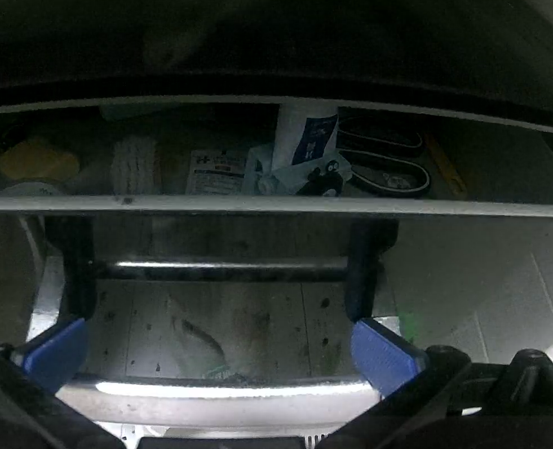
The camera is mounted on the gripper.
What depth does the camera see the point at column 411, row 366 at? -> I'd estimate 94mm.
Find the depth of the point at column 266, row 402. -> The depth is 127mm.
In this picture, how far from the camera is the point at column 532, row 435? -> Depth: 53mm.
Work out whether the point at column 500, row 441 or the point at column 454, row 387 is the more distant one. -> The point at column 454, row 387, I'd say.
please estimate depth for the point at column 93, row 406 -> Around 115mm.
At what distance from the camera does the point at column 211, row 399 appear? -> About 123mm.
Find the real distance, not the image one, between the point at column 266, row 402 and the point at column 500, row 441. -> The distance is about 87mm.
